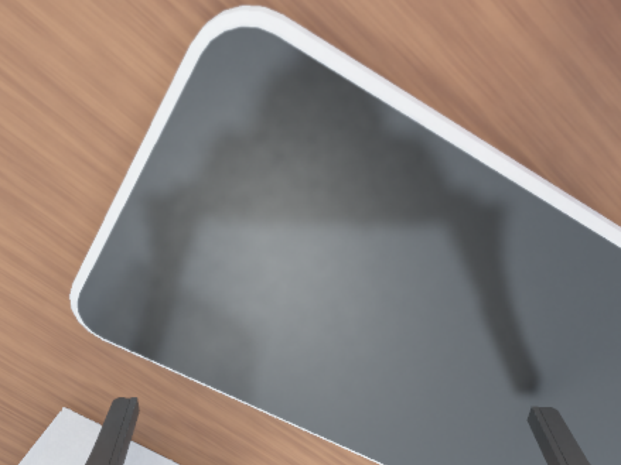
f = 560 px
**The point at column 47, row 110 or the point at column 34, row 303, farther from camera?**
The point at column 34, row 303.

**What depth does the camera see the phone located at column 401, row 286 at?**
10.9cm.

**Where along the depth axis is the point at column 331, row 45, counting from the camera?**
9.3cm.

